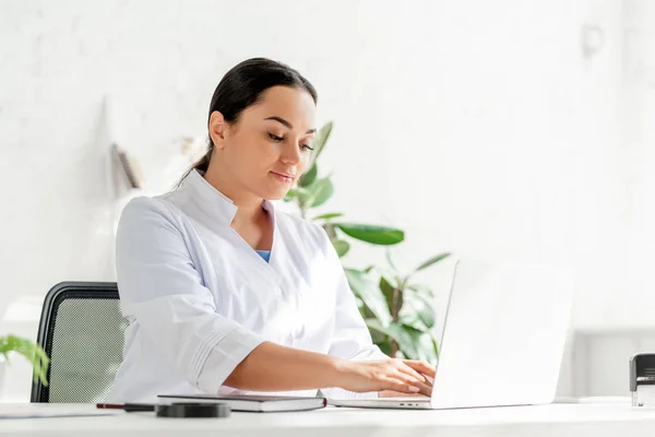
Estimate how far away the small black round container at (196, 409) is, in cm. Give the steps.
Edge pixels: (154, 409), (229, 410)
True size: about 8.9 cm
Size in pixels = sqrt((229 - 154)^2 + (410 - 409)^2) = 75 px
Focal length: about 1440 px
Depth = focal length * true size / size in pixels = 1440 * 8.9 / 75 = 170.9 cm
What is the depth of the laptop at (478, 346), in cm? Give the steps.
Edge pixels: (328, 401), (571, 271)
True size: about 39.0 cm
Size in pixels = sqrt((571 - 328)^2 + (401 - 271)^2) = 276 px
Depth = focal length * true size / size in pixels = 1440 * 39.0 / 276 = 203.5 cm
